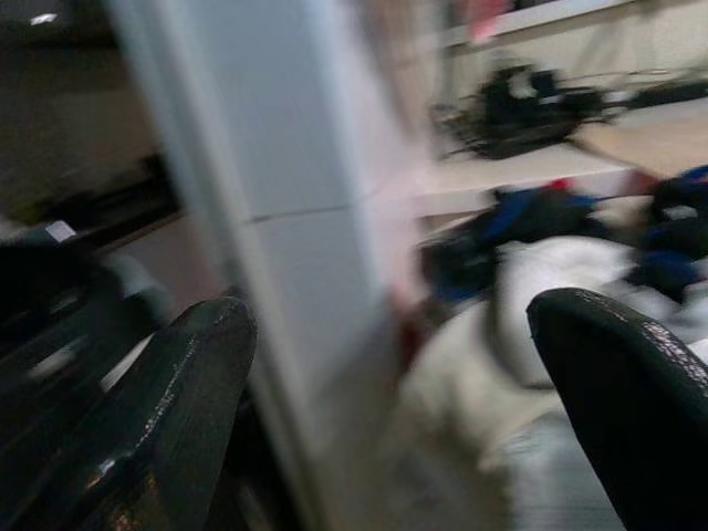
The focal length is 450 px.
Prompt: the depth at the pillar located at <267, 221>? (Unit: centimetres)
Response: approx. 48.2 centimeters

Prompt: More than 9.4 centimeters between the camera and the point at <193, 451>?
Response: no

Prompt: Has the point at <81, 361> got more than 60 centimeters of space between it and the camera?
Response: no

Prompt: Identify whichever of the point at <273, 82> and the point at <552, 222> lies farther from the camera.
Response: the point at <273, 82>

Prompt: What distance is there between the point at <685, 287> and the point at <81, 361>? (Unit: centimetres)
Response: approx. 46.3 centimeters

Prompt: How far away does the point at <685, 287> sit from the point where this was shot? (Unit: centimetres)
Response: approx. 26.8 centimeters

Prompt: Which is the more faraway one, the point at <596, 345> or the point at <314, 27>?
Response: the point at <314, 27>

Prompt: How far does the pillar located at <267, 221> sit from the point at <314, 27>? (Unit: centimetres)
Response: approx. 19.5 centimeters

